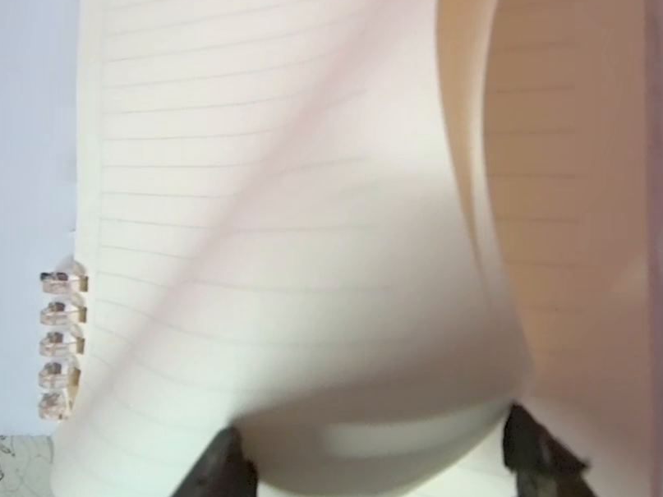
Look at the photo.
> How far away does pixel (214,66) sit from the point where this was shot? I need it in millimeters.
138 mm.
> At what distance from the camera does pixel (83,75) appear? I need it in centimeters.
17.1 cm.
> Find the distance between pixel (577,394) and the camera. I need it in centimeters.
11.2 cm.
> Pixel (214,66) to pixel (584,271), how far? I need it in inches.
3.8 in.
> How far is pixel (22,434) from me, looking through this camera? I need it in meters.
0.234 m.
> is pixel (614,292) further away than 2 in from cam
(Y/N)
Y.
